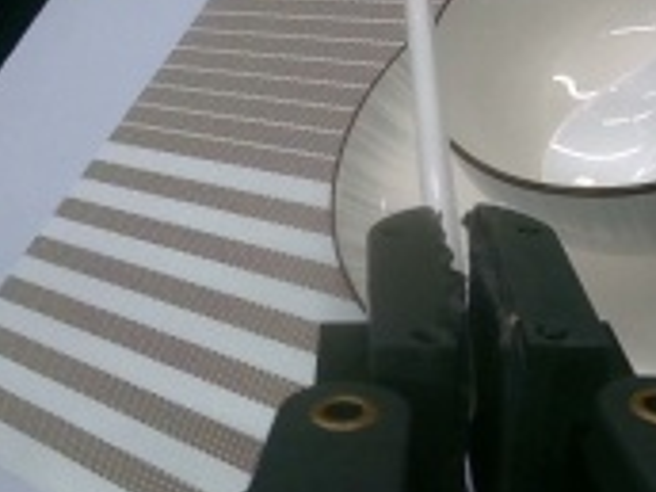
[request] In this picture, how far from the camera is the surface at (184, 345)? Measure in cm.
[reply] Roughly 32.0 centimeters from the viewpoint.
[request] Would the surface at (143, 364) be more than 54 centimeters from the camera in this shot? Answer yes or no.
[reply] no
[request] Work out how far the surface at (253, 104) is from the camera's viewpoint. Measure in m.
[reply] Its depth is about 0.382 meters.
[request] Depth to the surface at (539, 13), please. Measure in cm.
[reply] It's about 25.3 centimeters away.
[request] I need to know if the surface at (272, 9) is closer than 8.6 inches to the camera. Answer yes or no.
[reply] no
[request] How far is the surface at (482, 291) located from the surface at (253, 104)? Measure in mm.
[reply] 308 millimeters
